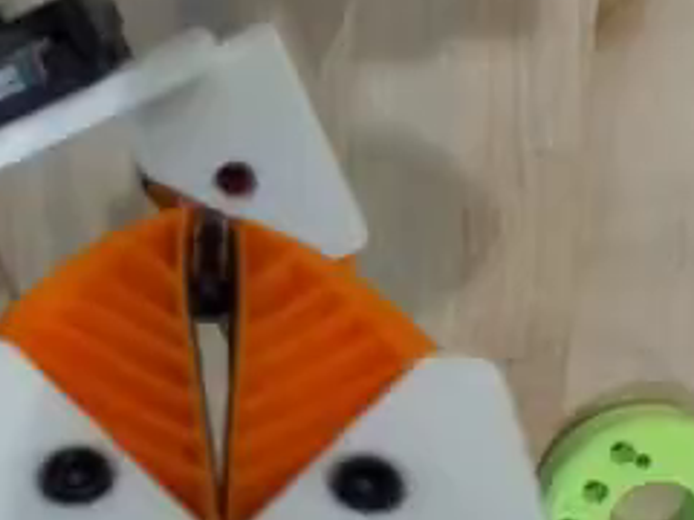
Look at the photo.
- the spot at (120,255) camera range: 17.7 cm
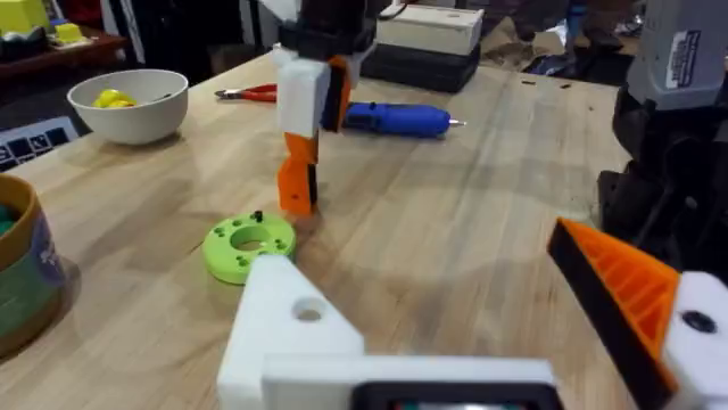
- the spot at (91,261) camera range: 40.4 cm
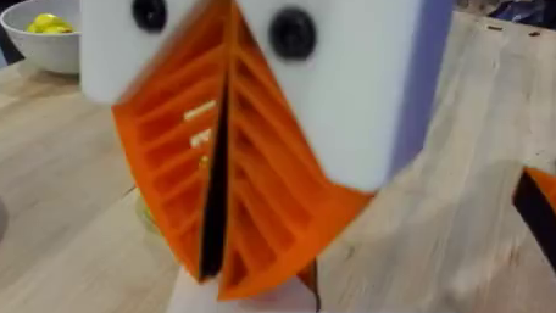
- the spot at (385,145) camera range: 9.4 cm
